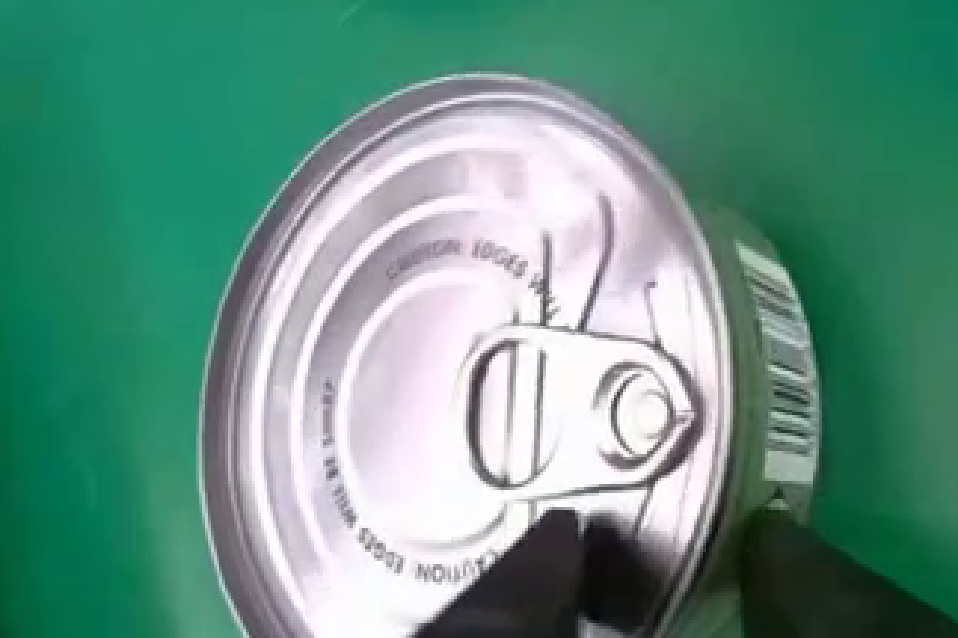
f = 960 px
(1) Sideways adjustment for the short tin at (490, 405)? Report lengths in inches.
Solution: left by 0.8 inches
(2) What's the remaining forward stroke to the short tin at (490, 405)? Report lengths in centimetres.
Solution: 1.0 centimetres
